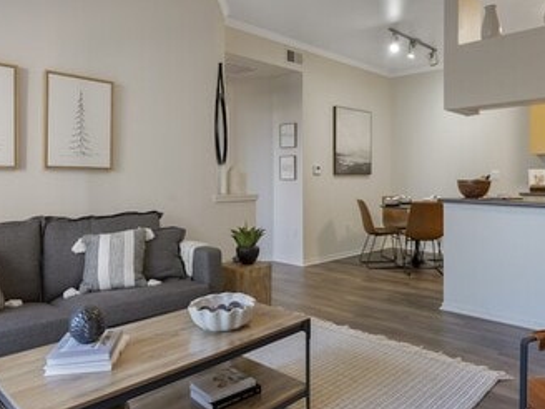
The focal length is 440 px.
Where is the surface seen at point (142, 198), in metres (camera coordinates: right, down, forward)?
(-1.00, -0.06, 3.59)

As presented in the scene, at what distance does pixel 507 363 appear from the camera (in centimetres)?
271

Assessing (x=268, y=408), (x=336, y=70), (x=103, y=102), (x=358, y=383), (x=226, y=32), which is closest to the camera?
(x=268, y=408)

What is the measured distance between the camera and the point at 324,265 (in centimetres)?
576

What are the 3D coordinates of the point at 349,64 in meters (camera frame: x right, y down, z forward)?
(1.12, -2.00, 6.11)

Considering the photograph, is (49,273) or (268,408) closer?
(268,408)

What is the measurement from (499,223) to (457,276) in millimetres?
589

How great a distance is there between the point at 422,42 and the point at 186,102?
3.23 meters

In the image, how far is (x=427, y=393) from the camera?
238 centimetres

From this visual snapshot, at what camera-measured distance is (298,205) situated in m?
5.74

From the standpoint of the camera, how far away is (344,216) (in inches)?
247

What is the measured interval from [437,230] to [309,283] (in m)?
1.61

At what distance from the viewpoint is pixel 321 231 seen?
5.96 m

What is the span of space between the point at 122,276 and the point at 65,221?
1.79ft

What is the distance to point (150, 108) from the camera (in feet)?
11.8

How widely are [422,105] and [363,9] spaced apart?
2.63 meters

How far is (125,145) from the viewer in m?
3.48

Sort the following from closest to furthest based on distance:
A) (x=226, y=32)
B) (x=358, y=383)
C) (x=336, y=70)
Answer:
(x=358, y=383), (x=226, y=32), (x=336, y=70)

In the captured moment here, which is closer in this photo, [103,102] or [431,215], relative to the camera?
[103,102]

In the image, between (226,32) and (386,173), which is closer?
(226,32)

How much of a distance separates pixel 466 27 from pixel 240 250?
8.81ft

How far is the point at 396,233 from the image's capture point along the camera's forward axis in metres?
5.56

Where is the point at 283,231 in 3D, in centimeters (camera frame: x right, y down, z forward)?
(18, 35, 600)
